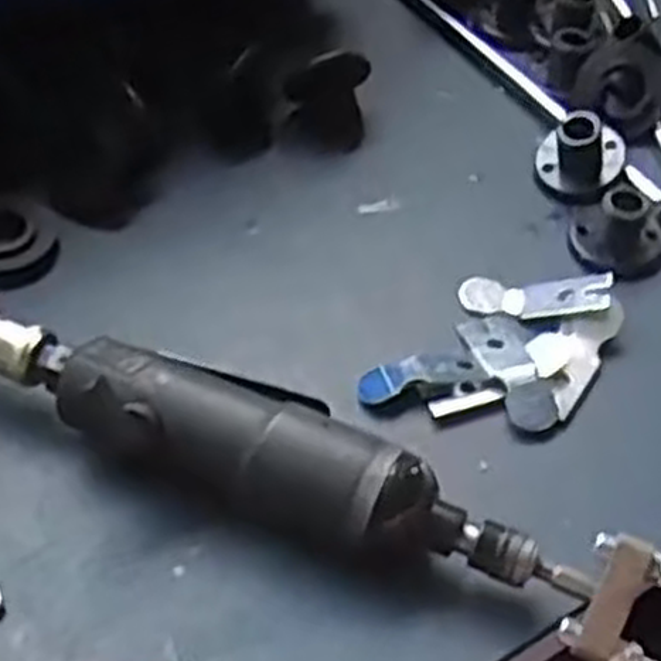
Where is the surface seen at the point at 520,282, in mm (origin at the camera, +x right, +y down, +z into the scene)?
(83, -21, 469)

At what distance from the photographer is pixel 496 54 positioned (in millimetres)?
574

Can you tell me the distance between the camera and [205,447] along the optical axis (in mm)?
365

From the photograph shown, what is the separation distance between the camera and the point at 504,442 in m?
0.413

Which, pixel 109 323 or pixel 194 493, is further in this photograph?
pixel 109 323

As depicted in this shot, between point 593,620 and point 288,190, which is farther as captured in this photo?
point 288,190

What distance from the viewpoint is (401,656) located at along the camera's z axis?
353mm

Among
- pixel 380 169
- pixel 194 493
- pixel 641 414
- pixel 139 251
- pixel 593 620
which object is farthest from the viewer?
pixel 380 169

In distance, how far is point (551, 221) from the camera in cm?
49.5

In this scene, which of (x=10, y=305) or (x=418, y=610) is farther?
(x=10, y=305)

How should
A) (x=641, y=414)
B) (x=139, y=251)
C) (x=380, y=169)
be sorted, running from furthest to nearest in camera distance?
(x=380, y=169) → (x=139, y=251) → (x=641, y=414)

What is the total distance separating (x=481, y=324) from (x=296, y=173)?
12.9 cm

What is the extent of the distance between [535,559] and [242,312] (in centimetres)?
17.4

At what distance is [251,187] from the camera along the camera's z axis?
0.511 metres

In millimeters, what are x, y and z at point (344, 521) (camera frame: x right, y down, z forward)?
(5, 64, 350)

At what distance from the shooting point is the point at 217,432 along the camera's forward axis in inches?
14.21

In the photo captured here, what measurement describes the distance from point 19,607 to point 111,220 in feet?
0.629

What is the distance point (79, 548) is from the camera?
1.227 feet

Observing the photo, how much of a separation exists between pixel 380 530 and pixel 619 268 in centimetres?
18.8

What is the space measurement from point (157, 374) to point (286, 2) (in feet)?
0.988

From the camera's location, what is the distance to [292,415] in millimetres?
366

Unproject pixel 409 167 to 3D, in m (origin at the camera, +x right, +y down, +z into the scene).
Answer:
(0.039, -0.078, 0.524)

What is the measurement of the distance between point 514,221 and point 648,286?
0.227 feet
